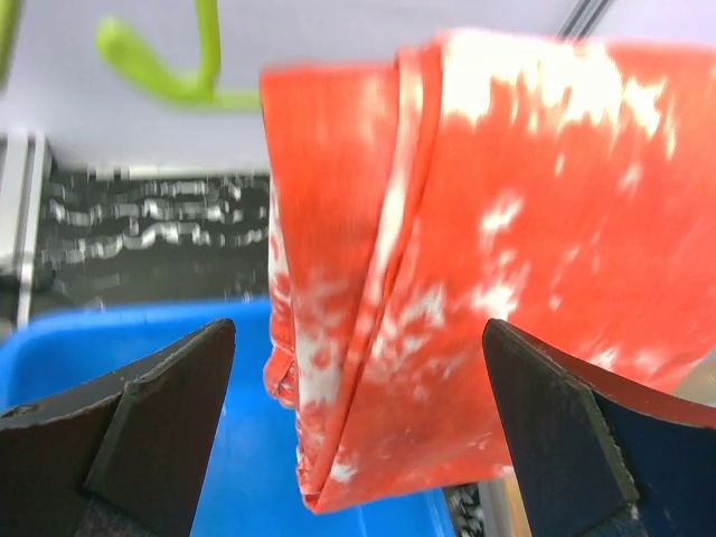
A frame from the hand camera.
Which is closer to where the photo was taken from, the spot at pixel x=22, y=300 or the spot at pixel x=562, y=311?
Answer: the spot at pixel x=562, y=311
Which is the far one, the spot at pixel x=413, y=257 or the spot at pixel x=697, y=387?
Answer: the spot at pixel x=697, y=387
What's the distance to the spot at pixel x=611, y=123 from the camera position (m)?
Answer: about 0.14 m
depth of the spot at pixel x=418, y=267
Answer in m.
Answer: about 0.14 m
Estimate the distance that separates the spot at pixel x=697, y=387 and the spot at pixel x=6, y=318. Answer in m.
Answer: about 0.64 m
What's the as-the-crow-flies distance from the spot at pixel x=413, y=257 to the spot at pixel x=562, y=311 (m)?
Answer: about 0.07 m
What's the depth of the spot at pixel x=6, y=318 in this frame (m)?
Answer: about 0.43 m
